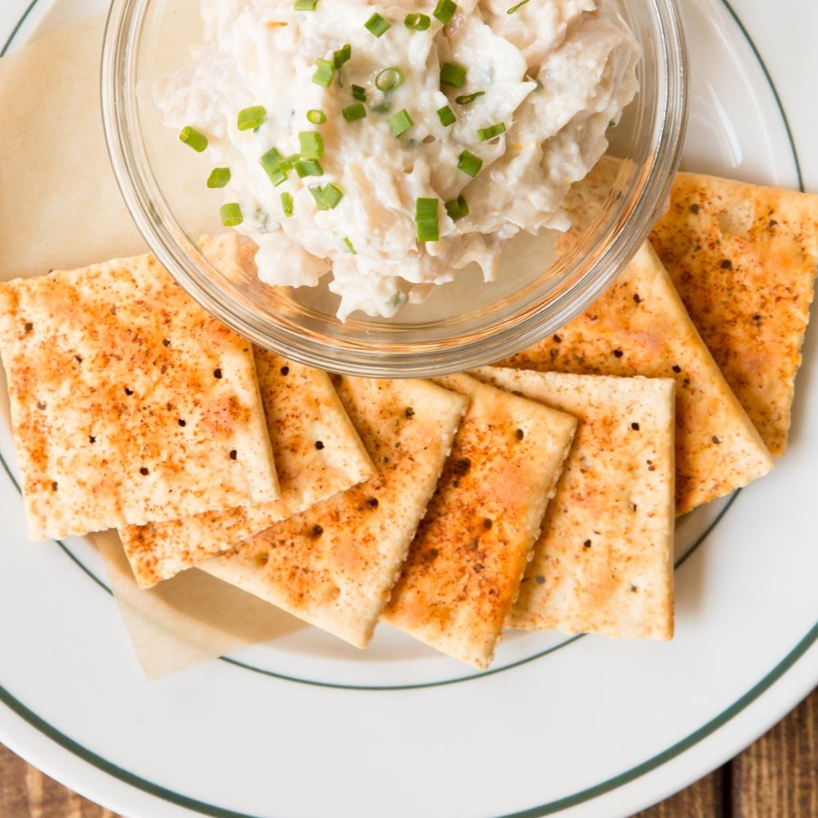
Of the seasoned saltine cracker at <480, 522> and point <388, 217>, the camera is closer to point <388, 217>.
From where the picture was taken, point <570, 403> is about twenty-seven centimetres away.
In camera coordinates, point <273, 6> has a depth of twenty-two centimetres.
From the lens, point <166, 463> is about twenty-seven centimetres away.
